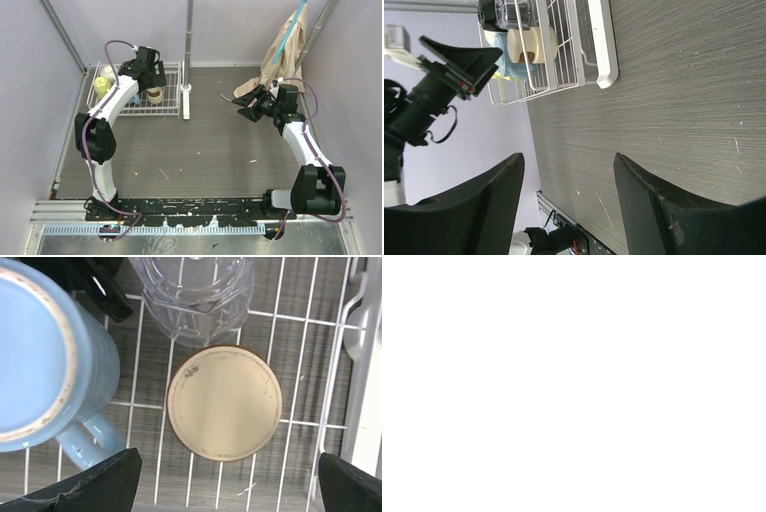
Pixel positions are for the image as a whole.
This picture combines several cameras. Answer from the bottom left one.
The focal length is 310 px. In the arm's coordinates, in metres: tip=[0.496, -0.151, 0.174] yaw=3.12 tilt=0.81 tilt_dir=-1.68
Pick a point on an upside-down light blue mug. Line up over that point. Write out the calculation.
Upside-down light blue mug: pixel (25, 349)
Going straight down, the gripper lands at: (224, 448)
Gap right in the picture ≈ -0.105 m
Gap up in the picture ≈ 0.053 m
Picture right, in the arm's axes = (cos(yaw), sin(yaw)) = (cos(3.12), sin(3.12)) = (-1.000, 0.022)
Picture up, in the arm's axes = (-sin(yaw), cos(yaw)) = (-0.022, -1.000)
Move = gap right × picture right + gap up × picture up = -0.105 × (-1.000, 0.022) + 0.053 × (-0.022, -1.000) = (0.104, -0.055) m
Target = tip + move = (0.496, -0.151) + (0.104, -0.055) = (0.600, -0.206) m
Length of the move = √(0.104² + (-0.055)²) = 0.118 m
Already lined up (within 0.02 m)? 0.118 ≥ 0.02, so no
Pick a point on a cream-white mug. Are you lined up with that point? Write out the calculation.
Cream-white mug: pixel (223, 403)
Going straight down, the gripper lands at: (224, 448)
Gap right in the picture ≈ -0.002 m
Gap up in the picture ≈ 0.026 m
Picture right, in the arm's axes = (cos(yaw), sin(yaw)) = (cos(3.12), sin(3.12)) = (-1.000, 0.022)
Picture up, in the arm's axes = (-sin(yaw), cos(yaw)) = (-0.022, -1.000)
Move = gap right × picture right + gap up × picture up = -0.002 × (-1.000, 0.022) + 0.026 × (-0.022, -1.000) = (0.001, -0.026) m
Target = tip + move = (0.496, -0.151) + (0.001, -0.026) = (0.497, -0.177) m
Length of the move = √(0.001² + (-0.026)²) = 0.026 m
Lined up (within 0.02 m)? 0.026 ≥ 0.02, so no
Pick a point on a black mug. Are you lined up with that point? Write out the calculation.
Black mug: pixel (81, 261)
Going straight down, the gripper lands at: (224, 448)
Gap right in the picture ≈ -0.082 m
Gap up in the picture ≈ 0.105 m
Picture right, in the arm's axes = (cos(yaw), sin(yaw)) = (cos(3.12), sin(3.12)) = (-1.000, 0.022)
Picture up, in the arm's axes = (-sin(yaw), cos(yaw)) = (-0.022, -1.000)
Move = gap right × picture right + gap up × picture up = -0.082 × (-1.000, 0.022) + 0.105 × (-0.022, -1.000) = (0.080, -0.107) m
Target = tip + move = (0.496, -0.151) + (0.080, -0.107) = (0.576, -0.258) m
Length of the move = √(0.080² + (-0.107)²) = 0.134 m
Lined up (within 0.02 m)? 0.134 ≥ 0.02, so no
